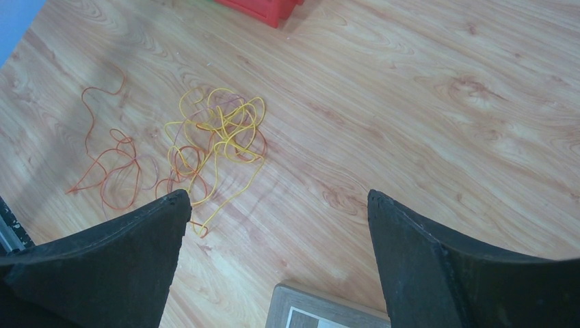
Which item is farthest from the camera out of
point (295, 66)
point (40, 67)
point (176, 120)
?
point (40, 67)

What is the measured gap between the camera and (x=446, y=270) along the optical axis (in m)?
0.072

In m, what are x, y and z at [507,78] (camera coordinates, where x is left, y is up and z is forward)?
(-0.242, 0.092, 0.318)

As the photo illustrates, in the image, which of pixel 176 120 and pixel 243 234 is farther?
pixel 176 120

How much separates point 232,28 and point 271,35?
66 mm

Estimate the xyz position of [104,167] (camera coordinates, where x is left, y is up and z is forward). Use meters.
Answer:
(0.294, -0.009, 0.468)

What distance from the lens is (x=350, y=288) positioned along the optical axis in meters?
0.331

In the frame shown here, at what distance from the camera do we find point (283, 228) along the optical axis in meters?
0.365

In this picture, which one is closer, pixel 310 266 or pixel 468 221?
pixel 468 221

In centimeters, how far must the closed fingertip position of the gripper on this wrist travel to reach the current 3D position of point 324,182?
21.7

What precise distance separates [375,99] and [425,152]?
0.087m

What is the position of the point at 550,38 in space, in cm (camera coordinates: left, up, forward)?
(-28.3, 13.3, 31.2)

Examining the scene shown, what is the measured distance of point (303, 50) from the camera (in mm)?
397

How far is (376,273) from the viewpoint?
32.5cm

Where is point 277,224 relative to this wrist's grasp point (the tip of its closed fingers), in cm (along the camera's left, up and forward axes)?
(0.6, -6.0, 21.9)

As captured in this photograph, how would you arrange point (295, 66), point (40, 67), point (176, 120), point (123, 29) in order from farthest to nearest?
point (40, 67) > point (123, 29) > point (176, 120) > point (295, 66)

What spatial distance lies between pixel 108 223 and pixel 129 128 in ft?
1.382

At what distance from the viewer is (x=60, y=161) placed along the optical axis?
0.500 metres

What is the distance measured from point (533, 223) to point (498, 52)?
18.7 cm

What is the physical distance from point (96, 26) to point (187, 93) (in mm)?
258

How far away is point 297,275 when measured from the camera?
0.351 metres

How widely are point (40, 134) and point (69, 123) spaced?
70mm

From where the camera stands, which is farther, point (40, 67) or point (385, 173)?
point (40, 67)

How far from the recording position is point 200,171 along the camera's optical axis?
41.4 centimetres

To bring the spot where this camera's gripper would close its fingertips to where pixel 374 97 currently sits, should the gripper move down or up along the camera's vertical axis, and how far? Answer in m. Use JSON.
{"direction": "up", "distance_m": 0.097}

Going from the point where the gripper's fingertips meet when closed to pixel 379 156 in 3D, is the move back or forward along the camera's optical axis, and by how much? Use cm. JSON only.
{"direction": "forward", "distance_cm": 19.6}

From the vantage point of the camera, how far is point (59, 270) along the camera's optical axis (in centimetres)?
6.6
